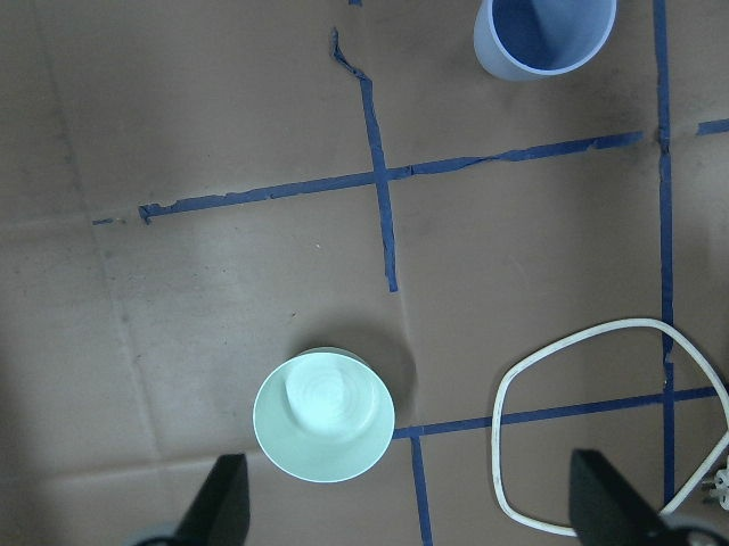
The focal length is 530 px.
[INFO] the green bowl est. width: 118 millimeters
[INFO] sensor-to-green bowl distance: 486 millimeters
